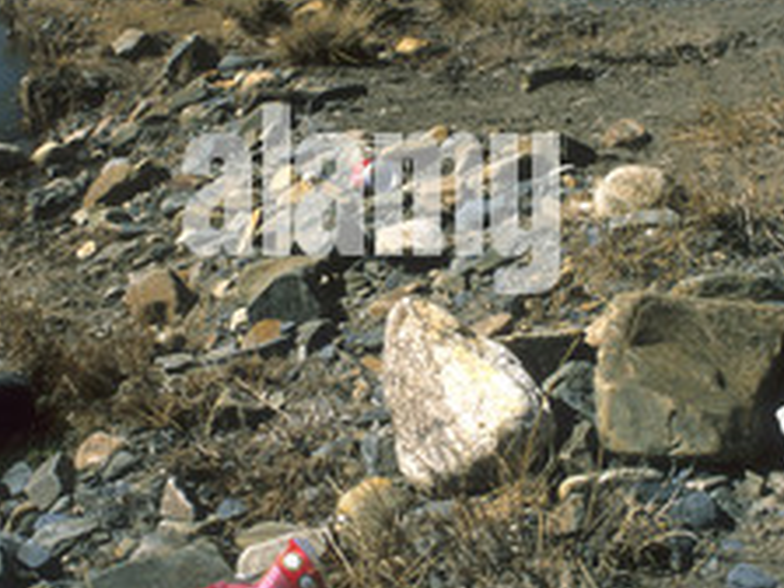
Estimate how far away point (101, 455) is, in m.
1.00
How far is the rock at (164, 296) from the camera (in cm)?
127.4
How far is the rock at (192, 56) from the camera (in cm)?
502.3
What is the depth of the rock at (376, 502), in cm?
82.5
